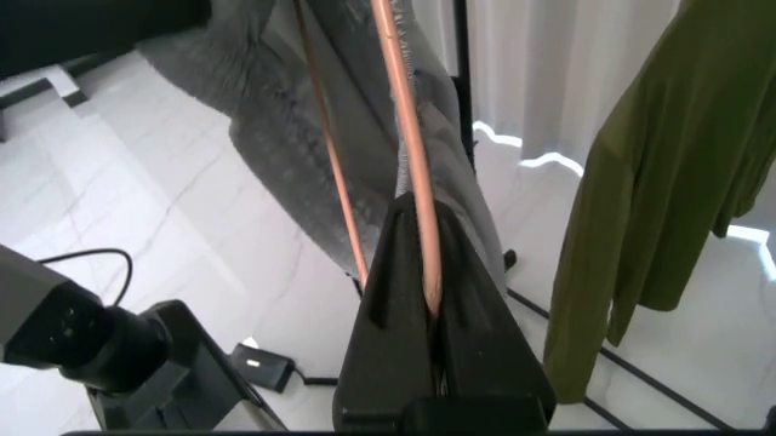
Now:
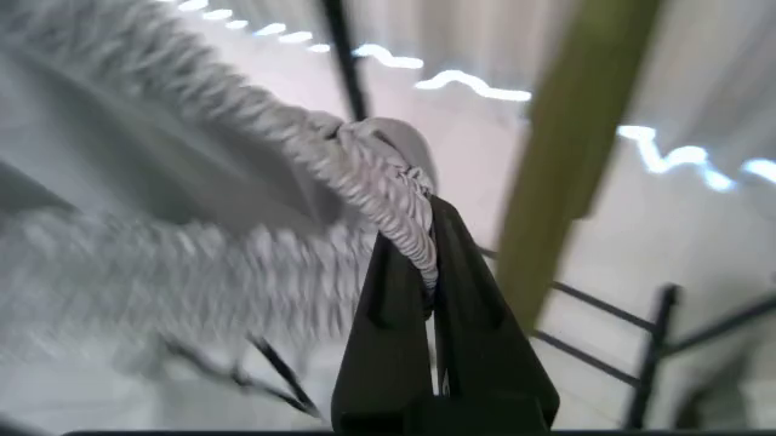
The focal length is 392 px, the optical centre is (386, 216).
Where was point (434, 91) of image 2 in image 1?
[534, 168]
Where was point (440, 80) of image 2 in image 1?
[542, 160]
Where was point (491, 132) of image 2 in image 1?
hidden
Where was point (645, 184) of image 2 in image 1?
[756, 289]
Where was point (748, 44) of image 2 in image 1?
out of view
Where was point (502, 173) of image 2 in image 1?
hidden
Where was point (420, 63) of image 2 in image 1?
[519, 142]
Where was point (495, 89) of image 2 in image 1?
hidden
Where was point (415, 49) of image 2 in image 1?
[520, 131]
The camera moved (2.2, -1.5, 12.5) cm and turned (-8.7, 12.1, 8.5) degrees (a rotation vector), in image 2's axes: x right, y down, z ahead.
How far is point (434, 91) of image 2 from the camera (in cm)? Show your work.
Match in image 1: (534, 168)
Lens distortion: small
With the camera's turn undone = (534, 168) rotated by (8.7, -12.1, -8.5) degrees = (436, 95)
Parallax in y = 95 - 91 = 4 px, too small to triangulate
Depth ≈ 147.4 cm
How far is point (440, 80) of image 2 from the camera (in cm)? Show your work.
Match in image 1: (542, 160)
Lens distortion: small
With the camera's turn undone = (542, 160) rotated by (8.7, -12.1, -8.5) degrees = (442, 86)
Parallax in y = 86 - 80 = 6 px, too small to triangulate
Depth ≈ 149.1 cm
